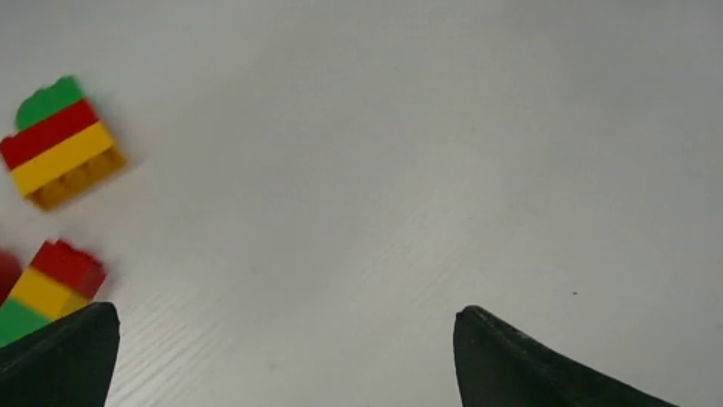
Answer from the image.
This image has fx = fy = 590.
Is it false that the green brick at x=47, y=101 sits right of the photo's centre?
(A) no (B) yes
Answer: B
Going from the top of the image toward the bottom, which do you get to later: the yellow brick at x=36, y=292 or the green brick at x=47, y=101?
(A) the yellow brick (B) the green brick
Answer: A
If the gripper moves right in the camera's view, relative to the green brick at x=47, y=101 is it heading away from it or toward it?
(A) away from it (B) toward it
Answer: A
